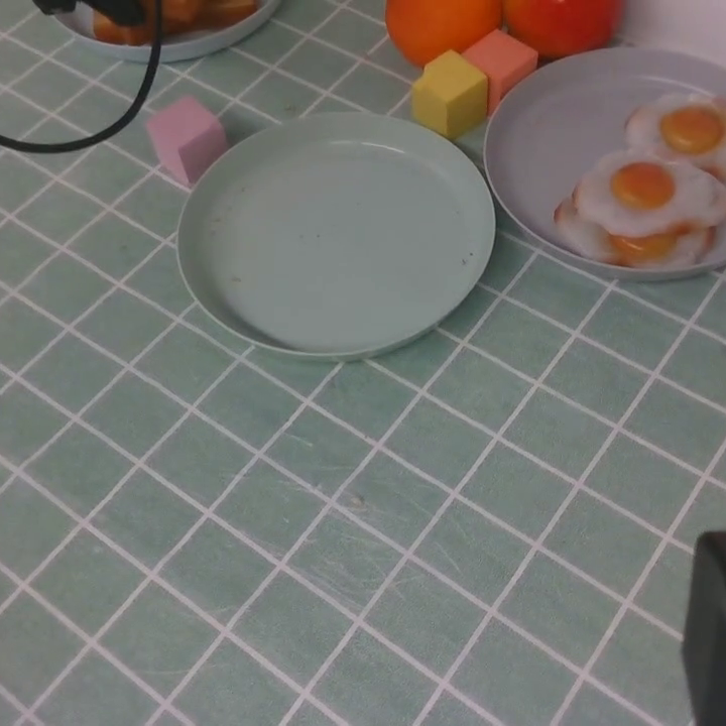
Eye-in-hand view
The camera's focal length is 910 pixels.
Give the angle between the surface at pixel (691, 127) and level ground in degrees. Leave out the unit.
2

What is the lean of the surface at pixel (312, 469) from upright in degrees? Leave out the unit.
90

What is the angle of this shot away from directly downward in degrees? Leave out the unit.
34

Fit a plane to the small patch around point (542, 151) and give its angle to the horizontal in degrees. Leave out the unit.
6

